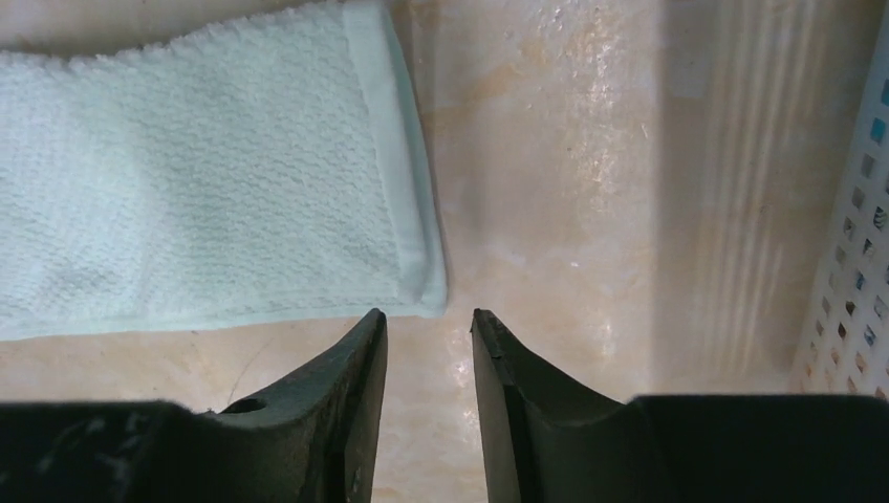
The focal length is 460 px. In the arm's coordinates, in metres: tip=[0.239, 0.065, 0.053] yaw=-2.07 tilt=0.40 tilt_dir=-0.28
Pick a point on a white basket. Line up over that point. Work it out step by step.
White basket: at (841, 366)
Where the gripper would land: (443, 257)
Error right in the picture ≈ 0.139 m
Error up in the picture ≈ -0.014 m
Picture right, in the arm's axes = (cos(yaw), sin(yaw)) = (cos(-2.07), sin(-2.07)) = (-0.479, -0.878)
Picture up, in the arm's axes = (-sin(yaw), cos(yaw)) = (0.878, -0.479)
Move = error right × picture right + error up × picture up = 0.139 × (-0.479, -0.878) + (-0.014) × (0.878, -0.479) = (-0.079, -0.115) m
New position = tip + move = (0.239, 0.065) + (-0.079, -0.115) = (0.160, -0.050) m
Distance to move = √((-0.079)² + (-0.115)²) = 0.140 m
Lined up to begin with (within 0.02 m)? 0.140 ≥ 0.02, so no
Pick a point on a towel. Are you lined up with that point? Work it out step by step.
Towel: at (217, 186)
Where the gripper would land: (443, 257)
Error right in the picture ≈ -0.083 m
Error up in the picture ≈ 0.032 m
Picture right, in the arm's axes = (cos(yaw), sin(yaw)) = (cos(-2.07), sin(-2.07)) = (-0.479, -0.878)
Picture up, in the arm's axes = (-sin(yaw), cos(yaw)) = (0.878, -0.479)
Move = error right × picture right + error up × picture up = -0.083 × (-0.479, -0.878) + 0.032 × (0.878, -0.479) = (0.068, 0.058) m
New position = tip + move = (0.239, 0.065) + (0.068, 0.058) = (0.307, 0.123) m
Distance to move = √(0.068² + 0.058²) = 0.089 m
Lined up (within 0.02 m)? 0.089 ≥ 0.02, so no
